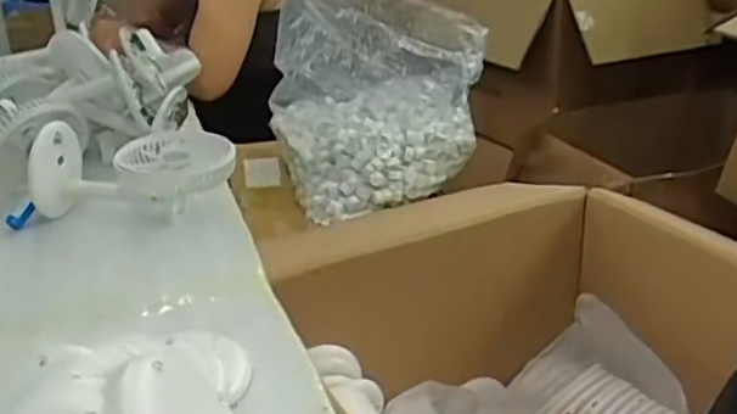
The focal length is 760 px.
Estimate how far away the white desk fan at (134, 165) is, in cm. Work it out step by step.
Edge pixels: (27, 162), (228, 178)
True span ≈ 23.9 cm
Span in pixels = √((228 − 27)² + (178 − 162)²) = 202 px
Distance from the camera = focal length × true span ÷ span in pixels = 760 × 23.9 ÷ 202 = 89.9 cm
